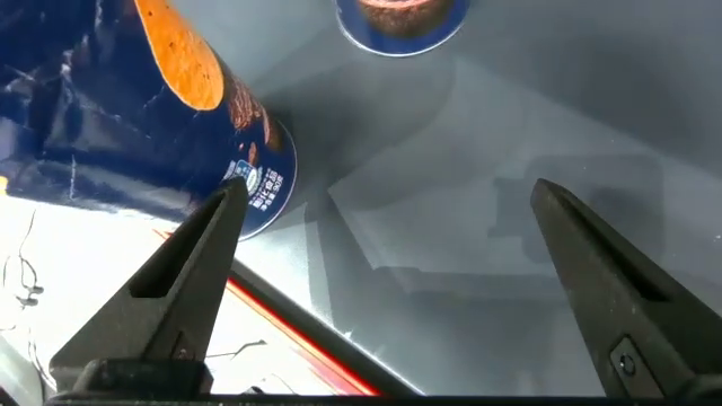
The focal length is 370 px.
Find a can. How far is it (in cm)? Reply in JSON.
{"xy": [392, 27], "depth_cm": 16.0}
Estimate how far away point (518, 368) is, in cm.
13.7
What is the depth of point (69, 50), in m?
0.072
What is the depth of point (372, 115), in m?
0.172
